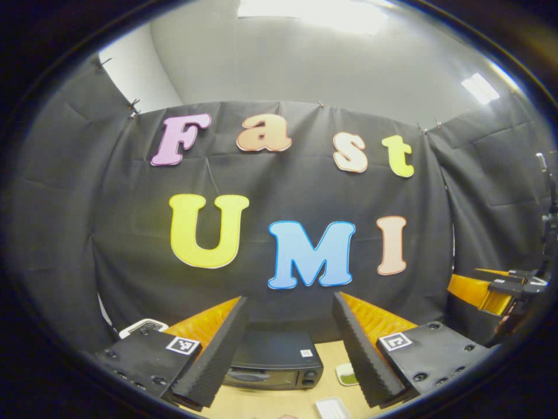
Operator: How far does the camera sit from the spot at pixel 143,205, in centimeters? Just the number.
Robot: 69.3
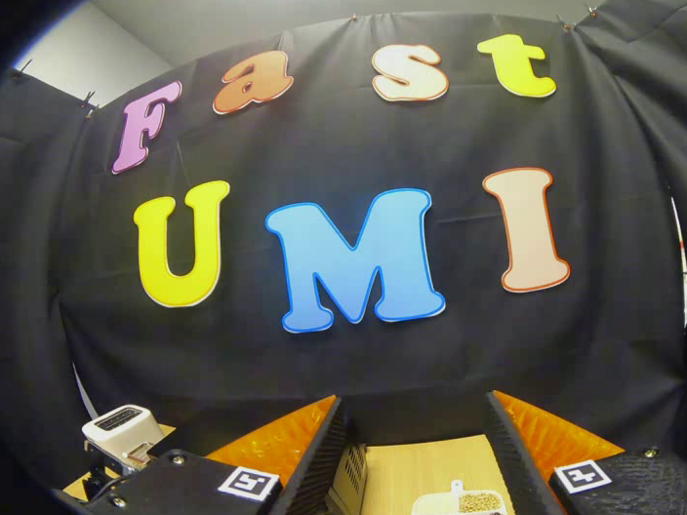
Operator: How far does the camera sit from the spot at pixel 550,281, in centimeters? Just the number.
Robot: 52.5
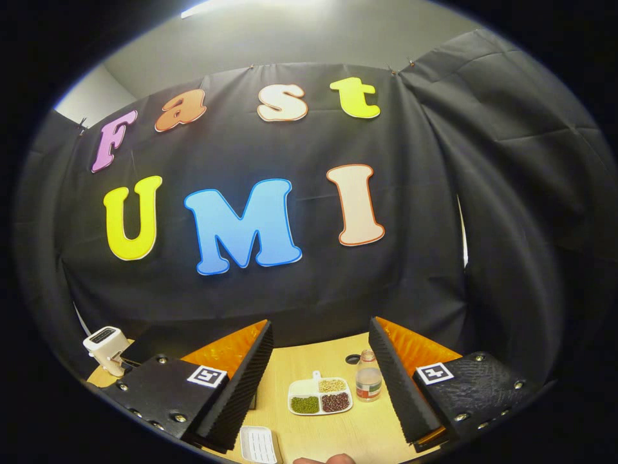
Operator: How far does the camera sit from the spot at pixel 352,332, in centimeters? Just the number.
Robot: 63.3
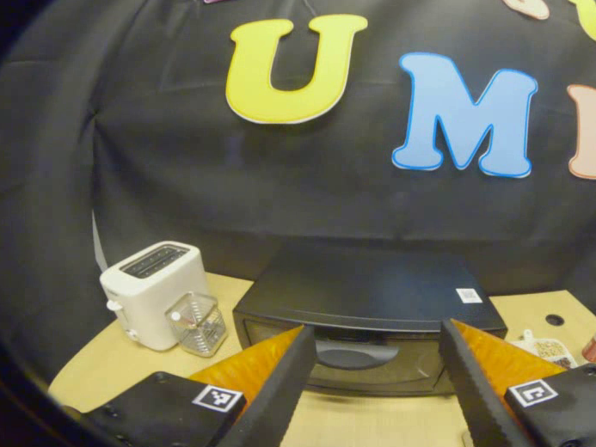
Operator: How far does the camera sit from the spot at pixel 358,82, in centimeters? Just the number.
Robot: 51.7
